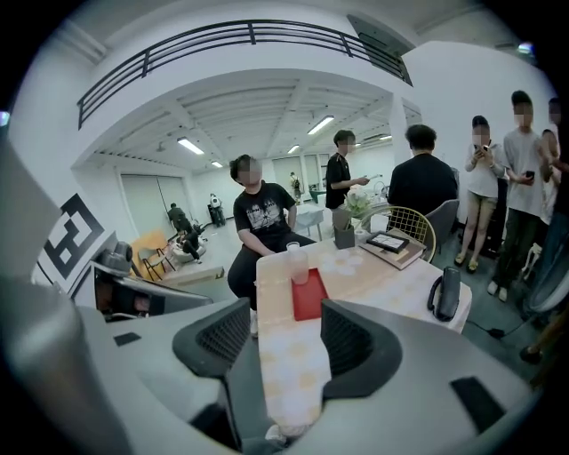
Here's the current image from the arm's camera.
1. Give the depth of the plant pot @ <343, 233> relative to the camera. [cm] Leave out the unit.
57.0
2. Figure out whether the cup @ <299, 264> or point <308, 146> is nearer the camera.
cup @ <299, 264>
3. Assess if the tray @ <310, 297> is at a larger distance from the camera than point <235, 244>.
no
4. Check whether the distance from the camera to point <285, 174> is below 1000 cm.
yes
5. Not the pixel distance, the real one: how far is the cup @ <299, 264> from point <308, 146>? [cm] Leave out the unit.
534.5
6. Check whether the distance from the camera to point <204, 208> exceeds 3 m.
yes
